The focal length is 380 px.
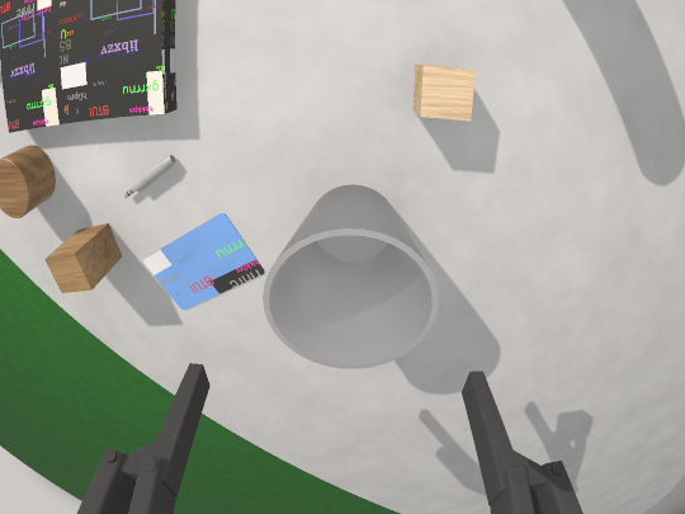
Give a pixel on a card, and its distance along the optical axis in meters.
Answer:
(204, 263), 0.263 meters

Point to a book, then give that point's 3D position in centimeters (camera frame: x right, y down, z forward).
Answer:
(86, 42), at (-15.6, -13.3, 16.7)

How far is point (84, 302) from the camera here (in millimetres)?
292

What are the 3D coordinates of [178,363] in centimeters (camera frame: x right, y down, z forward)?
(-15.6, 10.0, 32.3)

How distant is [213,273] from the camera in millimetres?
268

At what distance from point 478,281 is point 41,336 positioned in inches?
76.65

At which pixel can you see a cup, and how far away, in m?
(350, 284), 0.237 m

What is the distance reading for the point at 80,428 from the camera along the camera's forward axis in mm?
1793

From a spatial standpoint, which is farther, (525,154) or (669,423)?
(669,423)

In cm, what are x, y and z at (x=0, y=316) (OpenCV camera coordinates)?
(-174.7, 28.5, 133.7)

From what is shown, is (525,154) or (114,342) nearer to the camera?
(525,154)

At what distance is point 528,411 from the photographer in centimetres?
34.6

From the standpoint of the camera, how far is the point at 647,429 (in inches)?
15.21

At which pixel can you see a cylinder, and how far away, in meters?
[22, 180], 0.195 meters

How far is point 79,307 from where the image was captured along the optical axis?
29.5 cm

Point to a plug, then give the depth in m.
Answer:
(151, 174), 0.220 m

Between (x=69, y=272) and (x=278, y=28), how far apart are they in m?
0.212

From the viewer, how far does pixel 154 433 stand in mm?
1694

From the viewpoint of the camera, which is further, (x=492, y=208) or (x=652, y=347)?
(x=652, y=347)

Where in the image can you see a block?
(443, 92)

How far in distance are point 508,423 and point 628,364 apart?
0.151 meters

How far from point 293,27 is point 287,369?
26.6cm

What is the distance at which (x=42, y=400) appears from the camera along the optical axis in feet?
5.535
